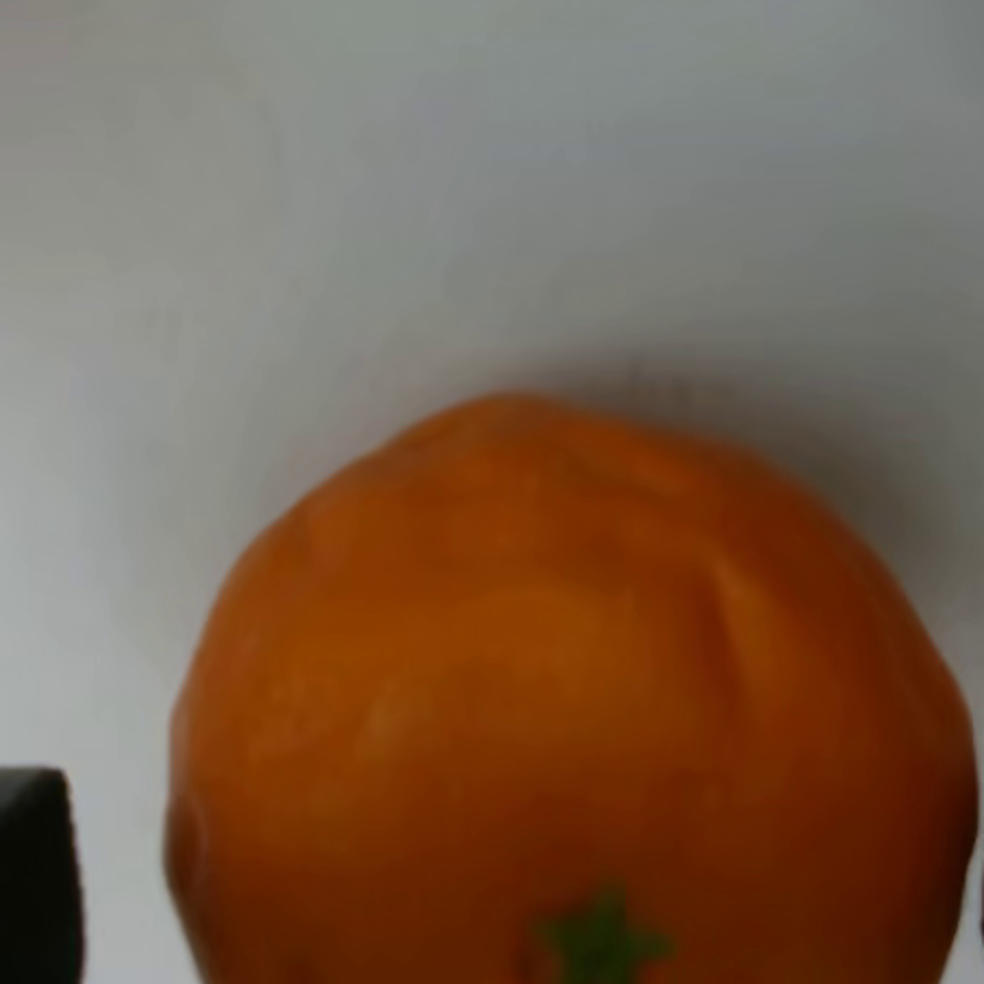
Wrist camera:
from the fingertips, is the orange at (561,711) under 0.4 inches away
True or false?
False.
